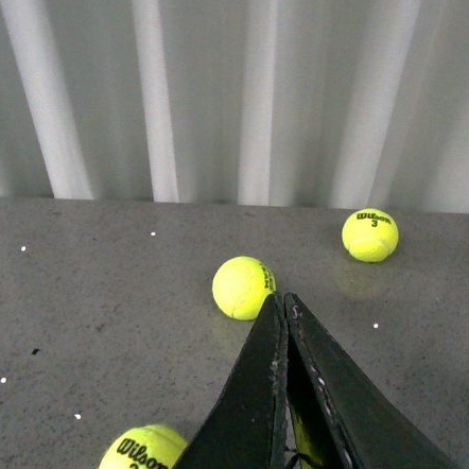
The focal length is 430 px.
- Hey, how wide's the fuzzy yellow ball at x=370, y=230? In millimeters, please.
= 69
